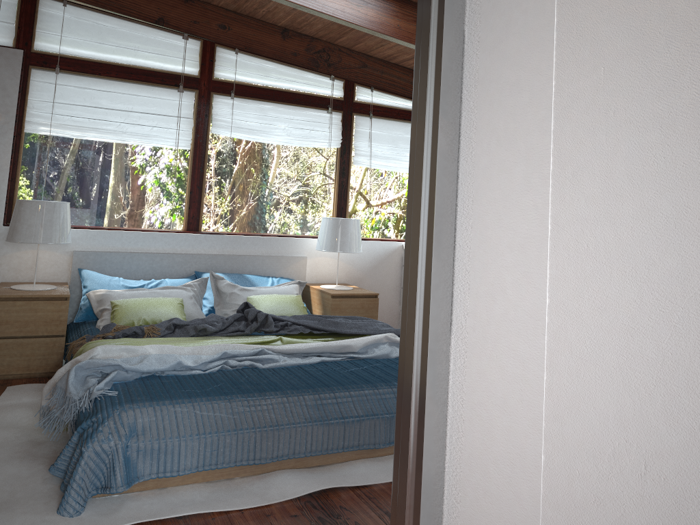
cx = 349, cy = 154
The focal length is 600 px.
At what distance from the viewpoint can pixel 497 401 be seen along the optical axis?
956mm

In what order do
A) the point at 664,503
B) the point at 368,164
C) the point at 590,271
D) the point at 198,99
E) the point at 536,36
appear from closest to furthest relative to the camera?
the point at 664,503 < the point at 590,271 < the point at 536,36 < the point at 198,99 < the point at 368,164

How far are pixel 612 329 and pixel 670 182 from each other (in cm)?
21

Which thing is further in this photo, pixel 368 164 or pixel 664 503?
pixel 368 164

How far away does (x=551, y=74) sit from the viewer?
0.92 metres

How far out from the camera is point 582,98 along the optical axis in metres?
0.86

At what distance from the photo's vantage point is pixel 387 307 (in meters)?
5.60

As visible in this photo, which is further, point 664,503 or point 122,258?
point 122,258

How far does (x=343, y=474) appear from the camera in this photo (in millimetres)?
2605

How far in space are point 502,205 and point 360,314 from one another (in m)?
3.96

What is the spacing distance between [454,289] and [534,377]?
23 centimetres

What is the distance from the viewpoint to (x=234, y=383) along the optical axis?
2.87 metres

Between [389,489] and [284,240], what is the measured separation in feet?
9.34

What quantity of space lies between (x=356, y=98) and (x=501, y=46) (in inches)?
186

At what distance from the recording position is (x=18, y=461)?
98.1 inches

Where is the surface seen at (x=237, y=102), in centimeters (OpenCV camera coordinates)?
(-98, -45, 519)

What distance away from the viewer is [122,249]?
459 cm

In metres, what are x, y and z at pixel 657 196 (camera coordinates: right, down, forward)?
(0.38, 0.05, 0.74)

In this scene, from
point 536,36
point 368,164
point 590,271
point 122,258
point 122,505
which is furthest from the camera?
point 368,164

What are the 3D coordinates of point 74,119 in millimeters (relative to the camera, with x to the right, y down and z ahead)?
(-2116, -269, 4587)

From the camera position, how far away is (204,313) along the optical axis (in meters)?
4.46

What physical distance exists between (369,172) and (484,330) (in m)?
4.76

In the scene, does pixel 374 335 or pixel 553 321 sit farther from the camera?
pixel 374 335
